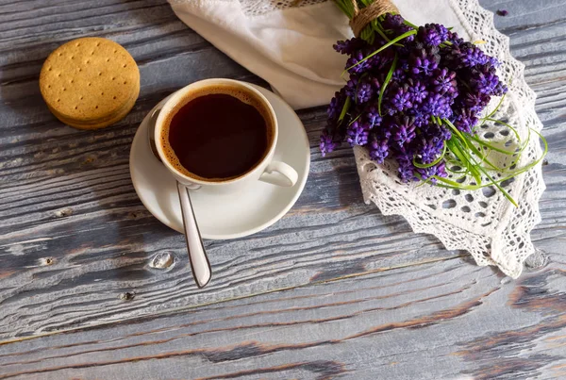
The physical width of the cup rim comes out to 9 cm.
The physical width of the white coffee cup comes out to 9 cm.
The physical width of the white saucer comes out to 13 cm.
